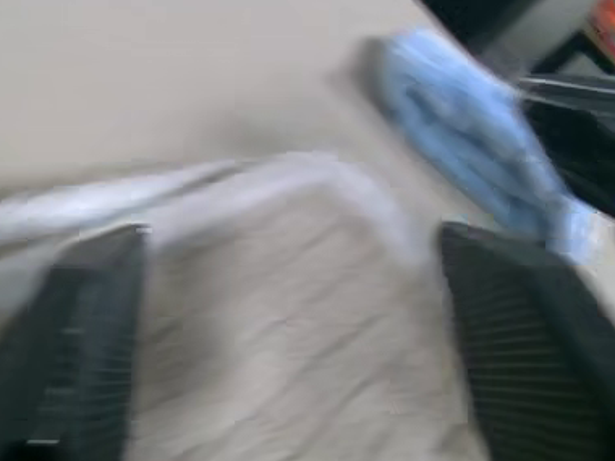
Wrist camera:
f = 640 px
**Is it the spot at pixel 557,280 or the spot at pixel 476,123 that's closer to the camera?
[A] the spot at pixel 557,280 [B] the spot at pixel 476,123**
A

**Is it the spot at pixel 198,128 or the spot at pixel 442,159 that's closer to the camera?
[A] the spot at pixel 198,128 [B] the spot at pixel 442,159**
A

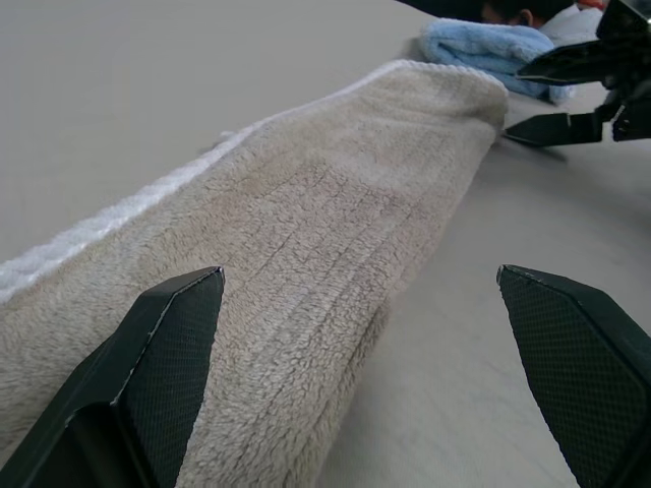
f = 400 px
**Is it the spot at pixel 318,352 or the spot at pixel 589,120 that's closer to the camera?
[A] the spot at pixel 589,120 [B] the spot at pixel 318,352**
B

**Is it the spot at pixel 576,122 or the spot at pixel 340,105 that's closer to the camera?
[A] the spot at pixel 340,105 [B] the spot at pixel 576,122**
A

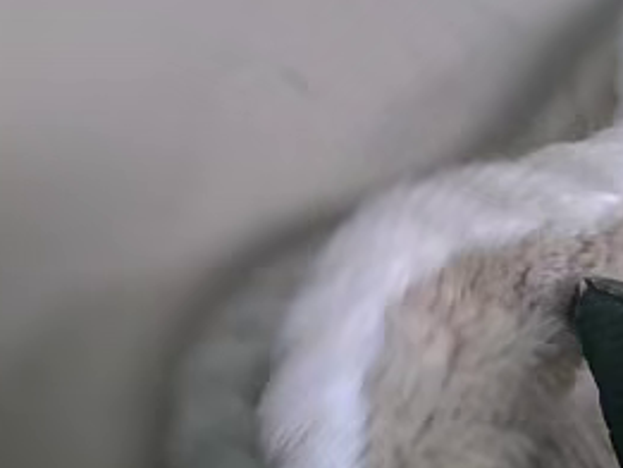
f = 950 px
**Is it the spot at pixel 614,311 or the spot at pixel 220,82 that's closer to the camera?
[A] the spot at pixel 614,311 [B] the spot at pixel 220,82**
A

